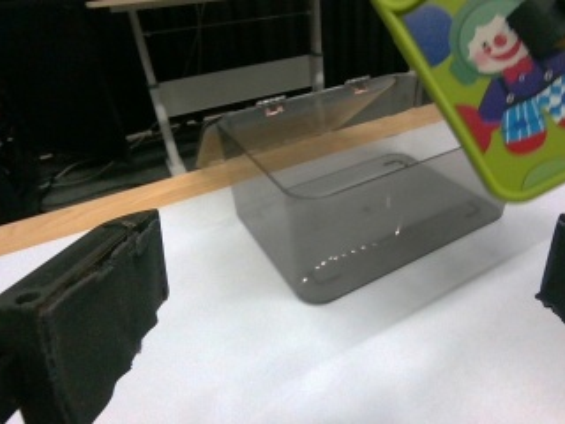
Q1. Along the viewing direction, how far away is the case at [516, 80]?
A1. 17.0 cm

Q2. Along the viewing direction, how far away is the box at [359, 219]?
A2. 25.9 cm

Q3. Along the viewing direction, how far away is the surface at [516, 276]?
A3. 29.0 cm

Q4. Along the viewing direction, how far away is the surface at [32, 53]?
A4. 153.1 cm

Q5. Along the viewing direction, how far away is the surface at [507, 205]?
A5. 36.5 cm

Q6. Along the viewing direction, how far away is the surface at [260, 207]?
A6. 29.9 cm

